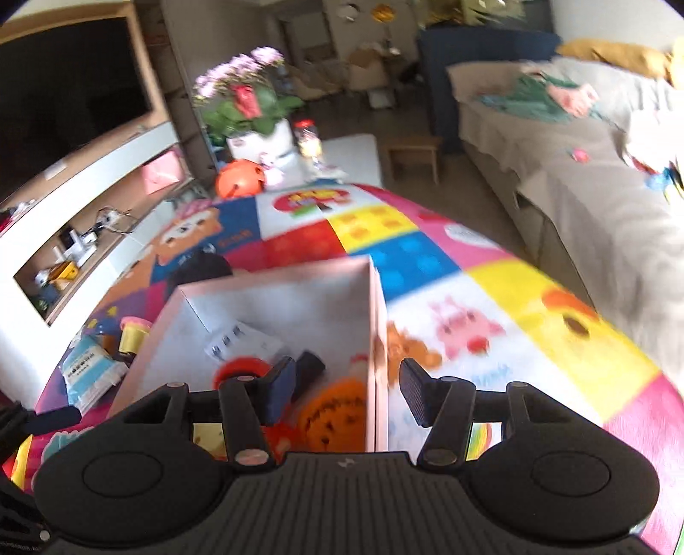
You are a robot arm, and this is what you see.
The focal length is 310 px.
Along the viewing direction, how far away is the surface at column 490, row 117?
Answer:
111.4 cm.
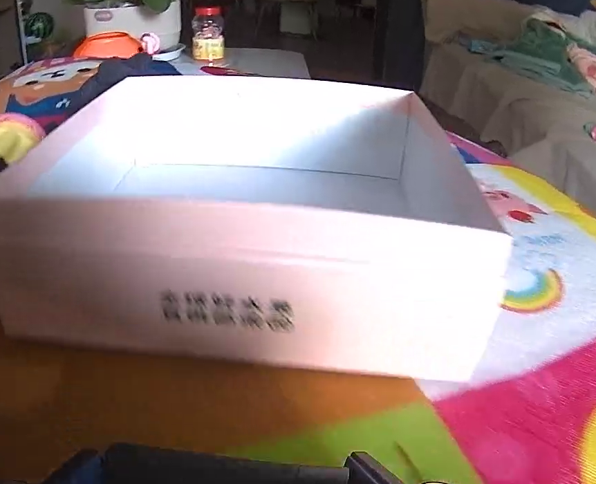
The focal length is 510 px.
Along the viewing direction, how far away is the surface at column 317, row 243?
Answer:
17.2 cm.
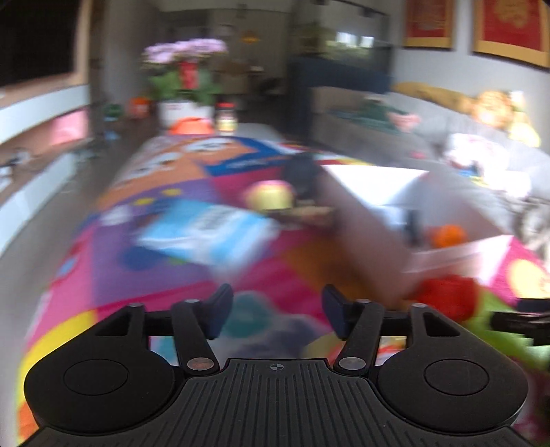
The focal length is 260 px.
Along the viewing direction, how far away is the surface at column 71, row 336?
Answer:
14.7 cm.
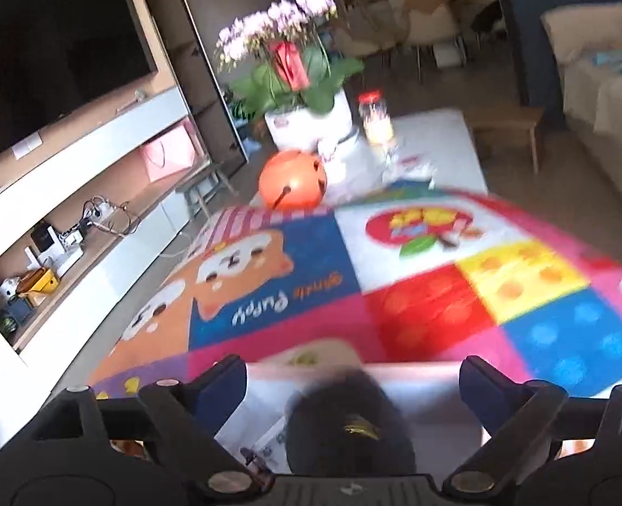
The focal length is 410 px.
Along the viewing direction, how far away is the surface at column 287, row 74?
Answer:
110.8 cm.
